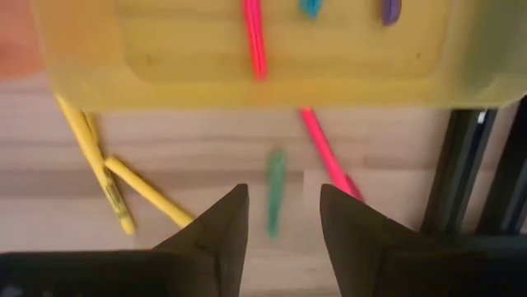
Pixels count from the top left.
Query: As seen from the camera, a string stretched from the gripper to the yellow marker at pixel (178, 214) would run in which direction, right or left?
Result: Left.
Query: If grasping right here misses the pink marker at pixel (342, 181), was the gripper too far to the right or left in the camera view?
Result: Left.
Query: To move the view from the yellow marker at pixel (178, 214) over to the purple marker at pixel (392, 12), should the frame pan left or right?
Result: Right.
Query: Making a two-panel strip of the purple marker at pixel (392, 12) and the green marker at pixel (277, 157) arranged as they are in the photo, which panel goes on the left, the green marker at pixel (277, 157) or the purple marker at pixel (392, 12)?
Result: The green marker.
